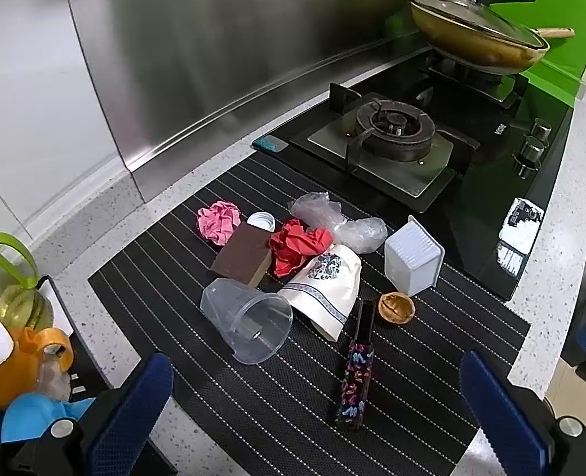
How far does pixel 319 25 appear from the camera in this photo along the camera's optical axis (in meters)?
0.520

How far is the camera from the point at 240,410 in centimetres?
28.3

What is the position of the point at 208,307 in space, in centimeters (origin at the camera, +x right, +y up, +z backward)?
(-7.7, -6.2, -30.3)

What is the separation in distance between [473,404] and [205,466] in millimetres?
258

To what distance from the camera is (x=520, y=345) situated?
11.95 inches

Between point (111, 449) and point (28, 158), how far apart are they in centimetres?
36.7

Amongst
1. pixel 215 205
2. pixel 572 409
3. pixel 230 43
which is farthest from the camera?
pixel 572 409

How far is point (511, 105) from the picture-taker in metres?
0.609

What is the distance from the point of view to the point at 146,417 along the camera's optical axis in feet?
0.280

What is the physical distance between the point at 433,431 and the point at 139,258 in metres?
0.374

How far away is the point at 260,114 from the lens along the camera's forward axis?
1.757ft

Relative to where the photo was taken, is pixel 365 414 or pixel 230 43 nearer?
pixel 365 414

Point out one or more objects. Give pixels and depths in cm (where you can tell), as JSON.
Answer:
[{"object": "white patterned pouch", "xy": [328, 290], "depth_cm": 32.1}, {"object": "walnut shell", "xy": [396, 308], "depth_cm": 33.1}, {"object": "lidded pan", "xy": [477, 29], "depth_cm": 47.9}, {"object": "white ribbed box", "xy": [413, 257], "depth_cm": 29.8}, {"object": "brown sponge", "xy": [243, 259], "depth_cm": 35.7}, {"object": "clear plastic cup", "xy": [246, 319]}]

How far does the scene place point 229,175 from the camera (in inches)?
18.91

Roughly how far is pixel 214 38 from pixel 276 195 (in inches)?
9.20

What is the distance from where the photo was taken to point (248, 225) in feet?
1.264

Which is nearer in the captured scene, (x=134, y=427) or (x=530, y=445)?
(x=530, y=445)

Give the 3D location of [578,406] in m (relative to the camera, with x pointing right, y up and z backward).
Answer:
(1.075, -0.630, -0.860)
